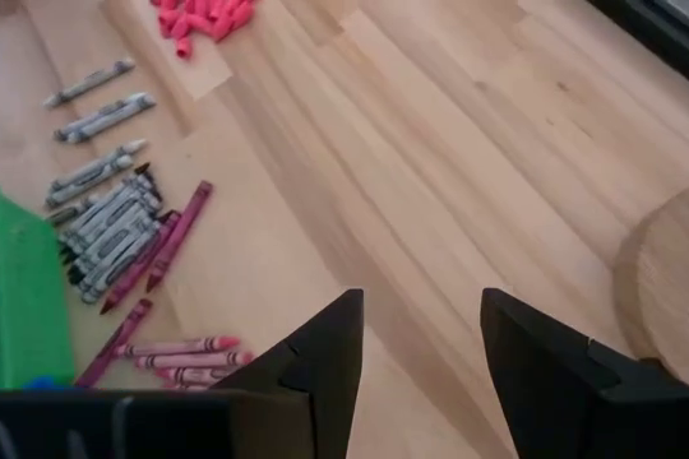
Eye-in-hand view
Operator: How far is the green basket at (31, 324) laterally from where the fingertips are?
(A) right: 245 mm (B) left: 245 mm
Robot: (B) left: 245 mm
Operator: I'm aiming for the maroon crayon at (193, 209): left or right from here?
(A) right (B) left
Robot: (B) left
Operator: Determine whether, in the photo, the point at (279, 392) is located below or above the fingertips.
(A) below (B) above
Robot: (A) below
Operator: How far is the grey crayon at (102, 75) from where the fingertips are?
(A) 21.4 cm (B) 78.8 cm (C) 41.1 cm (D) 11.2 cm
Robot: (C) 41.1 cm
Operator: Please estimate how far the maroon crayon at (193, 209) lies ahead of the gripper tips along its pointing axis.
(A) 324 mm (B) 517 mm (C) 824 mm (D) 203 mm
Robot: (D) 203 mm
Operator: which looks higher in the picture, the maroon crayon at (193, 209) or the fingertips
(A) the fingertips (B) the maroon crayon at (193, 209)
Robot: (B) the maroon crayon at (193, 209)
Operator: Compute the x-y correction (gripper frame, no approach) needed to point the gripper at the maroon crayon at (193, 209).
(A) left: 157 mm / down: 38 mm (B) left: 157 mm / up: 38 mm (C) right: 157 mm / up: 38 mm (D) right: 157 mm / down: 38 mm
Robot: (A) left: 157 mm / down: 38 mm
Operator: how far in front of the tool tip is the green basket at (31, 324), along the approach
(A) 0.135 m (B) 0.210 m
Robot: (A) 0.135 m
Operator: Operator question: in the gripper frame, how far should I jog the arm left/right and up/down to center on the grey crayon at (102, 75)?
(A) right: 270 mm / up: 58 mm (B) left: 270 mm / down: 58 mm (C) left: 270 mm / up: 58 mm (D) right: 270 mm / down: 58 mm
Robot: (C) left: 270 mm / up: 58 mm
